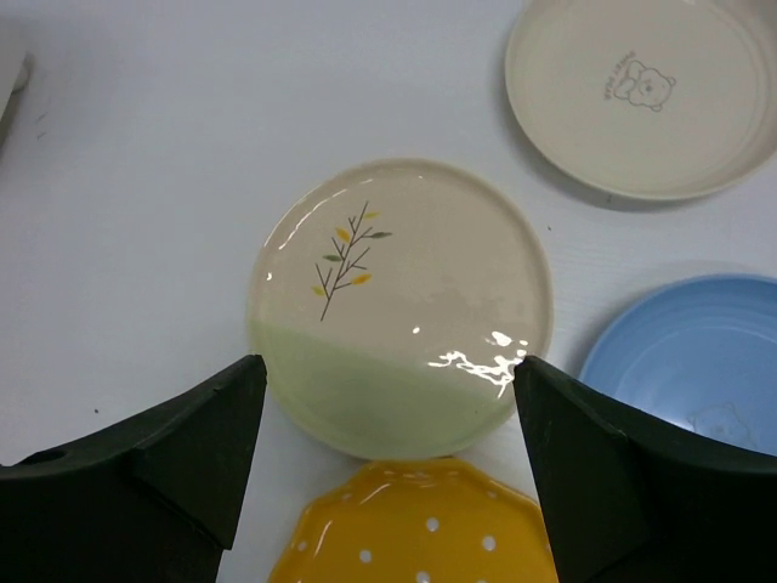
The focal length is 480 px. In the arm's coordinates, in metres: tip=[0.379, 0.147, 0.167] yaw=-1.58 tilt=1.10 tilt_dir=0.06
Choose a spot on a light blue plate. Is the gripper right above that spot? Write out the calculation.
Light blue plate: at (688, 355)
Going straight down, the gripper lands at: (429, 391)
Offset right in the picture ≈ 0.166 m
Offset up in the picture ≈ 0.020 m
Picture right, in the arm's axes = (cos(yaw), sin(yaw)) = (cos(-1.58), sin(-1.58)) = (-0.009, -1.000)
Picture up, in the arm's axes = (-sin(yaw), cos(yaw)) = (1.000, -0.009)
Move = offset right · picture right + offset up · picture up = 0.166 · (-0.009, -1.000) + 0.020 · (1.000, -0.009) = (0.019, -0.166) m
Goal = tip + move = (0.379, 0.147) + (0.019, -0.166) = (0.398, -0.019) m
Distance to move = √(0.019² + (-0.166)²) = 0.167 m
Lined up (within 0.02 m)? 0.167 ≥ 0.02, so no
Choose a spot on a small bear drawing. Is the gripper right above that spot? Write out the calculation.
Small bear drawing: at (646, 88)
Going straight down, the gripper lands at: (429, 391)
Offset right in the picture ≈ 0.164 m
Offset up in the picture ≈ 0.214 m
Picture right, in the arm's axes = (cos(yaw), sin(yaw)) = (cos(-1.58), sin(-1.58)) = (-0.009, -1.000)
Picture up, in the arm's axes = (-sin(yaw), cos(yaw)) = (1.000, -0.009)
Move = offset right · picture right + offset up · picture up = 0.164 · (-0.009, -1.000) + 0.214 · (1.000, -0.009) = (0.213, -0.166) m
Goal = tip + move = (0.379, 0.147) + (0.213, -0.166) = (0.592, -0.019) m
Distance to move = √(0.213² + (-0.166)²) = 0.270 m
Lined up (within 0.02 m)? 0.270 ≥ 0.02, so no
